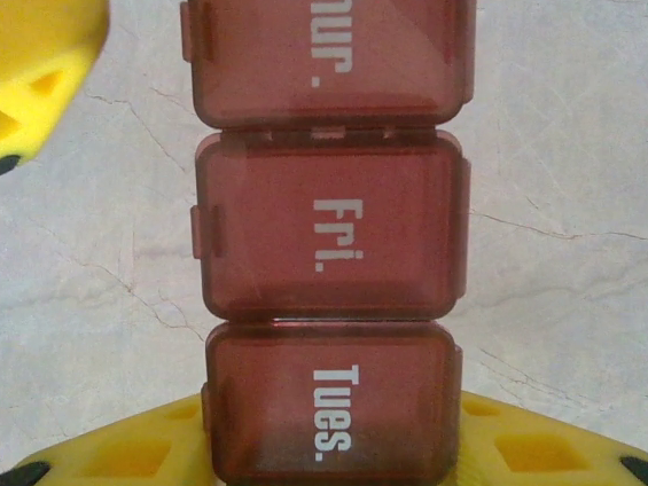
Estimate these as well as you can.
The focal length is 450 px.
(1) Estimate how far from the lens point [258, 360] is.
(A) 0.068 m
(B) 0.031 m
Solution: A
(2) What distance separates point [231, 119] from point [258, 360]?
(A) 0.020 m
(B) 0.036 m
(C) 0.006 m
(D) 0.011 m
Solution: B
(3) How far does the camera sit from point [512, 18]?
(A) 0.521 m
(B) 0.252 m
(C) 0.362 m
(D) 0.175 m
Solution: D
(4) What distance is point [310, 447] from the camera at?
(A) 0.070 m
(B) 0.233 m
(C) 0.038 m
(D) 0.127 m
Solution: A
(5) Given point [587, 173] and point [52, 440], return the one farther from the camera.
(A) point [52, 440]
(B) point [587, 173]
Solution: A
